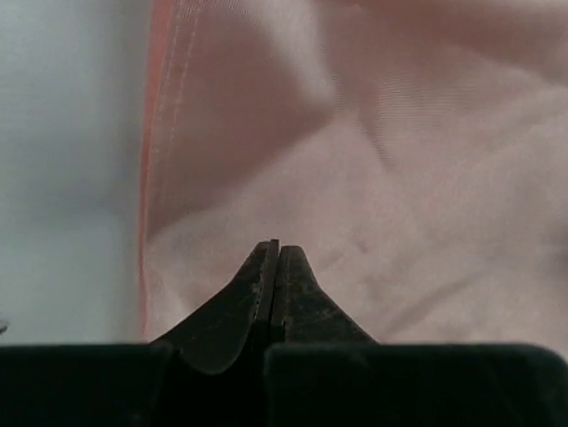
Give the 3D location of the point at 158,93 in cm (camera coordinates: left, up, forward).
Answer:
(3.8, 3.6, 15.3)

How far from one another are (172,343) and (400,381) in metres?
0.05

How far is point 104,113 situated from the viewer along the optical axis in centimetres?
15.0

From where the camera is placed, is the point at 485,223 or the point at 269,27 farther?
the point at 485,223

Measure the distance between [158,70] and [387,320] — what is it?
5.50 inches

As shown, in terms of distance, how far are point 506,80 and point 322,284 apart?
0.11m

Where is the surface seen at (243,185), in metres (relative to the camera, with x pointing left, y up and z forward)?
(0.014, 0.010, 0.175)

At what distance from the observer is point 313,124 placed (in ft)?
0.57

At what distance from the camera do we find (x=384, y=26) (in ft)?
0.55

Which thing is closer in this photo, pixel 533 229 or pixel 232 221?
pixel 232 221

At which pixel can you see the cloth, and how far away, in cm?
[426, 126], 18.7 cm

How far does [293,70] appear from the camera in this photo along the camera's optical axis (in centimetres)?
16.3

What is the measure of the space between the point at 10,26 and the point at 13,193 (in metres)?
0.05

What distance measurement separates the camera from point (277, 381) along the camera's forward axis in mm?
33

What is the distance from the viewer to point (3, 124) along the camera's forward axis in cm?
14.3

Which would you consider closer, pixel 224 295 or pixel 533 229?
pixel 224 295

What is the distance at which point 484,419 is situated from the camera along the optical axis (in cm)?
3.1

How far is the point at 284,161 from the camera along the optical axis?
176 millimetres
